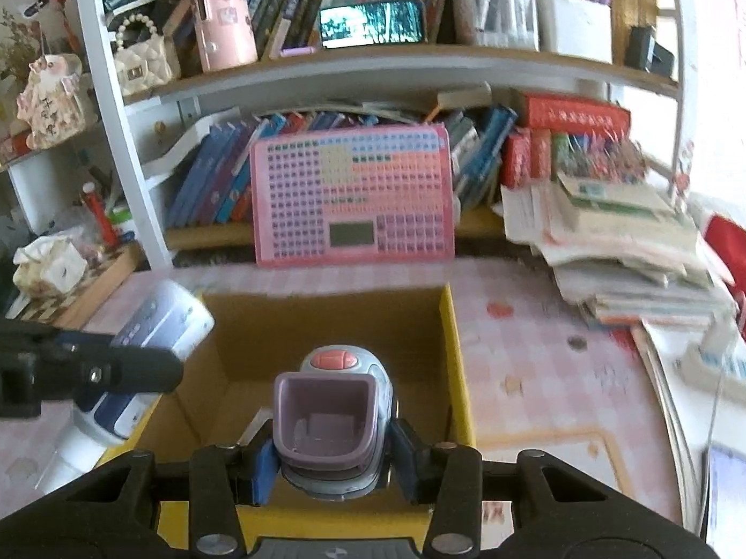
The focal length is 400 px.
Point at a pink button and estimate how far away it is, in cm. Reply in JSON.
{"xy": [336, 359], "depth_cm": 14.0}
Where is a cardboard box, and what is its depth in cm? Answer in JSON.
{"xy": [261, 337], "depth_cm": 39.9}
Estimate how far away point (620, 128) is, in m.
0.505
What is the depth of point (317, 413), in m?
0.134
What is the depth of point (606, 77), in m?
0.450
